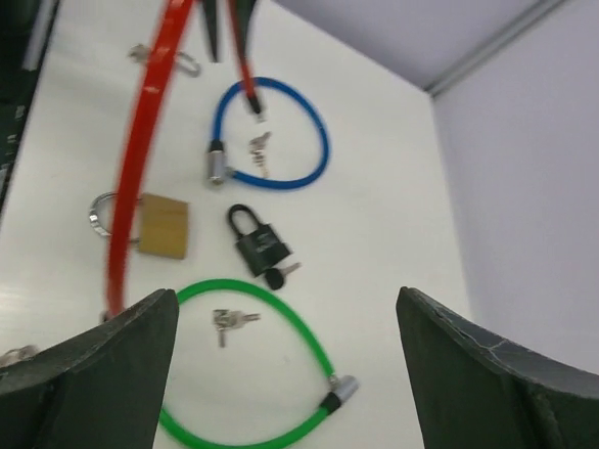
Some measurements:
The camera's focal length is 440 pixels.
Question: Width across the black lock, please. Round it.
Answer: About 5 cm.

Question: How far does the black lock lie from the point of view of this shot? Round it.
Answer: About 52 cm.

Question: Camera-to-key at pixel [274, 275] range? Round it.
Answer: About 53 cm.

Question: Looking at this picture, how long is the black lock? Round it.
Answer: About 9 cm.

